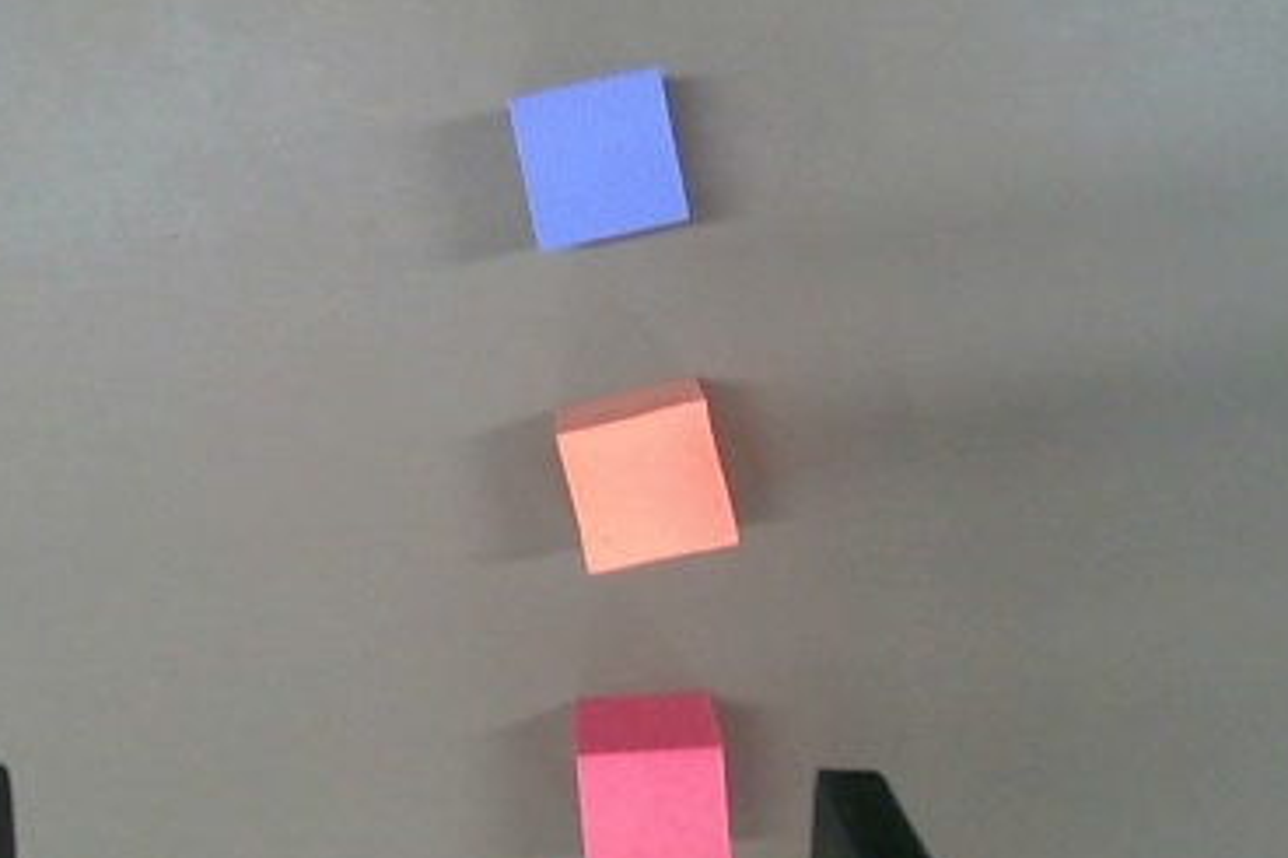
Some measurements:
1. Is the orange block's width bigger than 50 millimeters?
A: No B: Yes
B
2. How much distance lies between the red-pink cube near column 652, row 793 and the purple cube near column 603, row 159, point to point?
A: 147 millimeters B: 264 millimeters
B
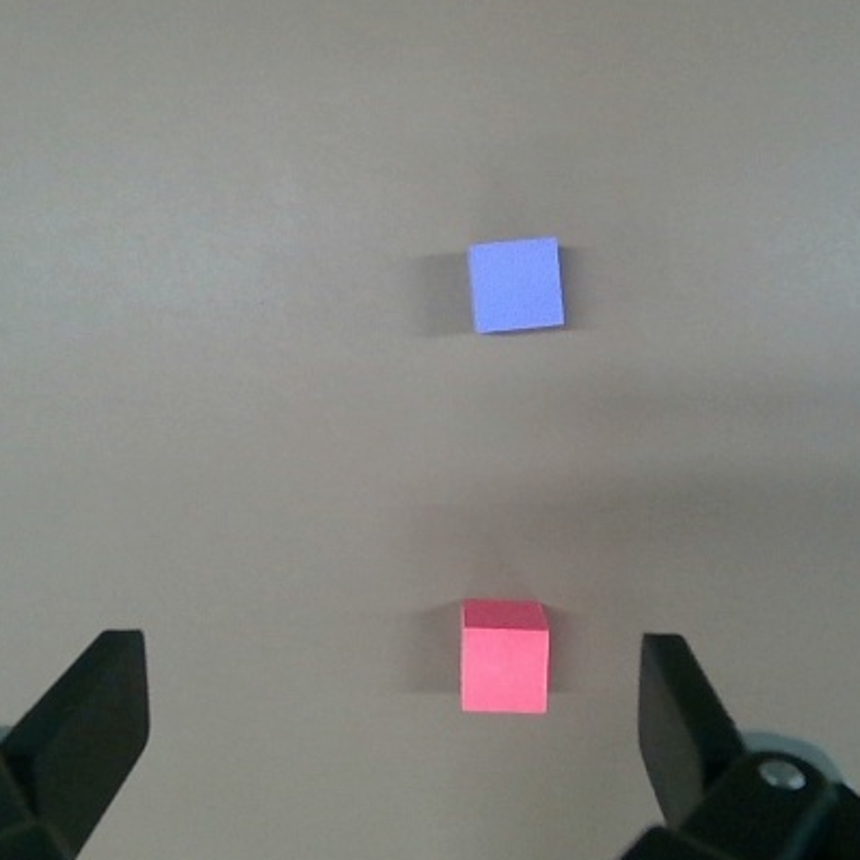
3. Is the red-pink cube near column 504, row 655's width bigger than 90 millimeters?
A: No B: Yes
A
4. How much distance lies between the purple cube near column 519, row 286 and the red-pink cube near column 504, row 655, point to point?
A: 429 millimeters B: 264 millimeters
B
